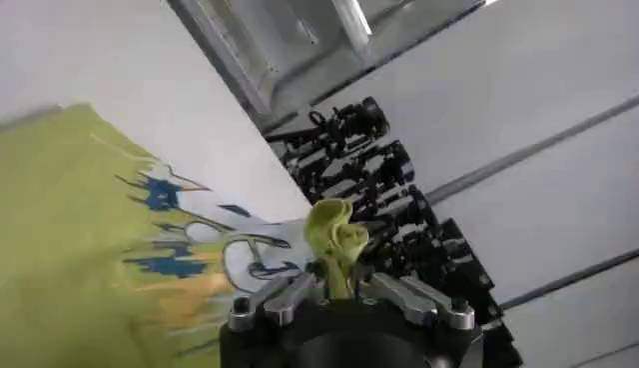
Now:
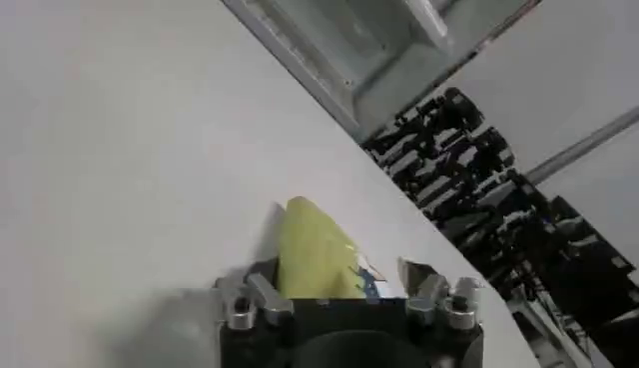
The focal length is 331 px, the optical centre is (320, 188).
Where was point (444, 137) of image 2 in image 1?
[352, 140]
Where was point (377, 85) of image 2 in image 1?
[299, 77]
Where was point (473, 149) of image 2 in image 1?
[379, 158]
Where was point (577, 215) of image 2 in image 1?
[461, 236]
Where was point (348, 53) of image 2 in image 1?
[278, 41]
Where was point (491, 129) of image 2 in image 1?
[397, 142]
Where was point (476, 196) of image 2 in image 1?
[379, 205]
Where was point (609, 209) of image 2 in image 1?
[488, 236]
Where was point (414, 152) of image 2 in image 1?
[324, 150]
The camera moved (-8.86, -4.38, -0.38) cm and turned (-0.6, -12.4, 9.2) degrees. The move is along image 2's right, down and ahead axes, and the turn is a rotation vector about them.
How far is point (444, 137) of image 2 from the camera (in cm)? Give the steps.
Match in image 1: (352, 140)
Lens distortion: small
Corrected for the turn = (352, 140) rotated by (0.6, 12.4, -9.2) degrees = (418, 124)
Parallax in x = 418 - 444 = -26 px
Pixels from centre = 418 - 320 = 98 px
Depth = (focal length * move right - pixels from centre * move ahead) / parallax = (331 * (-8.86) - 98 * (-0.38)) / (-26) = (-2932.66 - (-37.24)) / (-26) = -2895.42 / (-26) = 111.4 cm
